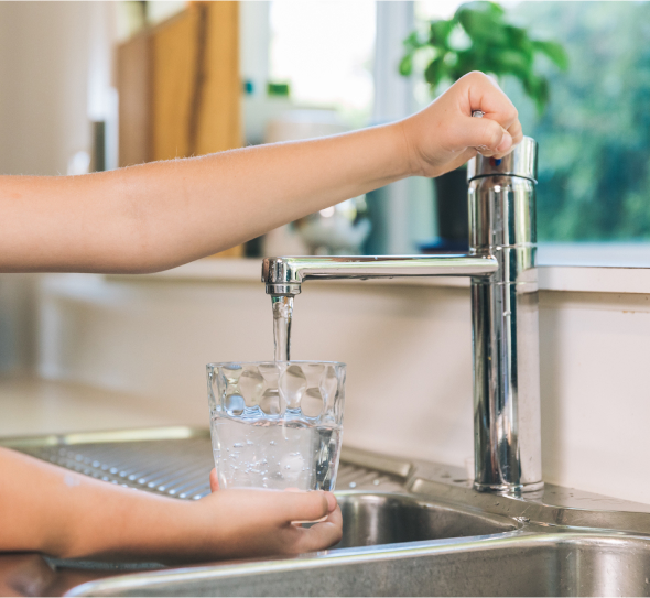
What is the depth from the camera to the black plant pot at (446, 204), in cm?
125.5
